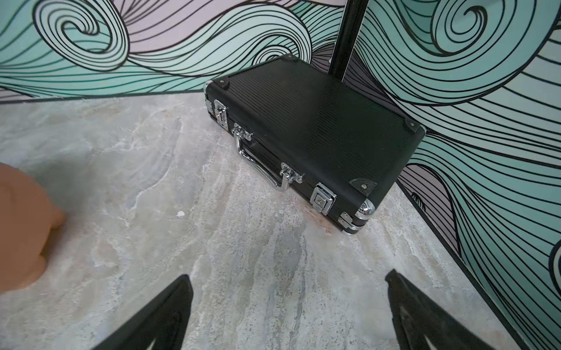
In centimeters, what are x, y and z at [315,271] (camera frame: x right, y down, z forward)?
(3.5, 10.8, 23.0)

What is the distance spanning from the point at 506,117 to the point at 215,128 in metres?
0.398

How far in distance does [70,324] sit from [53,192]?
0.486ft

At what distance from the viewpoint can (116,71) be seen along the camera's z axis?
369 mm

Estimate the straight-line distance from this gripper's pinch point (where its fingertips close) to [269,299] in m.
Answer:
0.135

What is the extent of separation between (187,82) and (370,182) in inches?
16.13

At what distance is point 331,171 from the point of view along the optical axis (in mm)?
239

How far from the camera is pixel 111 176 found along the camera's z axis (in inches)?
10.17

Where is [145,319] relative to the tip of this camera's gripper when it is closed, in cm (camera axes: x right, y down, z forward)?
(-5.0, -0.3, -2.6)

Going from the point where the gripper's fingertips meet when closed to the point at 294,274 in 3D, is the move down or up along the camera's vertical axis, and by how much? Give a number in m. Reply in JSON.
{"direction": "down", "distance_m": 0.058}

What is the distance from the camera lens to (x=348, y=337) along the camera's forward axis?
0.652 ft

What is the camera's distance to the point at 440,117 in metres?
0.294

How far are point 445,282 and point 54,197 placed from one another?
0.488 m

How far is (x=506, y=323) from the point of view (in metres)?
0.238

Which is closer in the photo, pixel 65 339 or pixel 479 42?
pixel 65 339

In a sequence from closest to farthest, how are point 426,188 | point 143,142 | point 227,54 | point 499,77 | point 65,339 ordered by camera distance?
point 65,339
point 499,77
point 143,142
point 426,188
point 227,54

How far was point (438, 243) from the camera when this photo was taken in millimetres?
286

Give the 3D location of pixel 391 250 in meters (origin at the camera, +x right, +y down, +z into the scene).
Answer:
(0.141, 0.097, 0.264)

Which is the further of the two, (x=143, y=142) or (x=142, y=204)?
(x=143, y=142)

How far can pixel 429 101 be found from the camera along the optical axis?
30.6 centimetres

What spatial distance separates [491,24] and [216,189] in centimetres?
38.7

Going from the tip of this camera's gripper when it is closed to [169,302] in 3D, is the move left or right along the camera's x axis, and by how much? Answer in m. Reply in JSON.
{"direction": "left", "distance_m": 0.048}

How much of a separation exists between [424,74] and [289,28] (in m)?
0.275

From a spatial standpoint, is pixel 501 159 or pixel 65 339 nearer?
pixel 65 339

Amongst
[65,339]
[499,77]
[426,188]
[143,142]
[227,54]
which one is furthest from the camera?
[227,54]

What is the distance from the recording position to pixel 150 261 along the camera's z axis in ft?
0.681

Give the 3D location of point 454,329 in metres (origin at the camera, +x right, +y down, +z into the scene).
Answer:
(0.054, 0.047, 0.063)
